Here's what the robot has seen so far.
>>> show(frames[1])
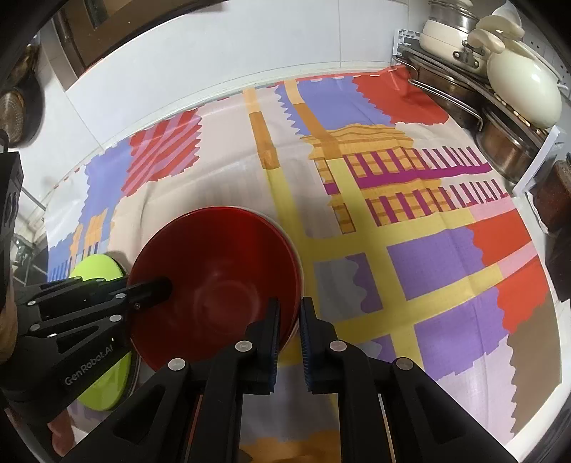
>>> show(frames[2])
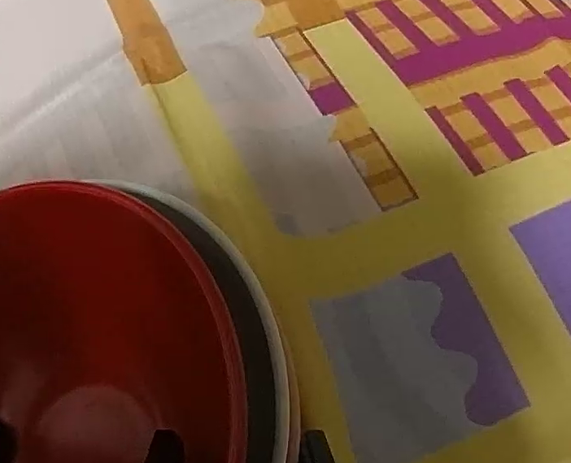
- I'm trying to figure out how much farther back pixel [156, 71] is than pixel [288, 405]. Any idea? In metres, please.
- Pixel [156, 71] is 0.153 meters farther back.
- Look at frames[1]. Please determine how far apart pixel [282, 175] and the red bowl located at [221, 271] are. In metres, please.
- The distance is about 0.152 meters.
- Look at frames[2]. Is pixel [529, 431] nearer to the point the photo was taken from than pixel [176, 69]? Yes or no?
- yes
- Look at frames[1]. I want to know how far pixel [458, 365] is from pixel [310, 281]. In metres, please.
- They're about 0.183 meters apart.
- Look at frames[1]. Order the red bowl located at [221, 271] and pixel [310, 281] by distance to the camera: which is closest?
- The red bowl located at [221, 271] is closer.
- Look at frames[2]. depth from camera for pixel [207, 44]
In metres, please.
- It's 0.246 meters away.
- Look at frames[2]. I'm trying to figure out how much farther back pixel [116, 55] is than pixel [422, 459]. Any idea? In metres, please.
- Approximately 0.119 meters.
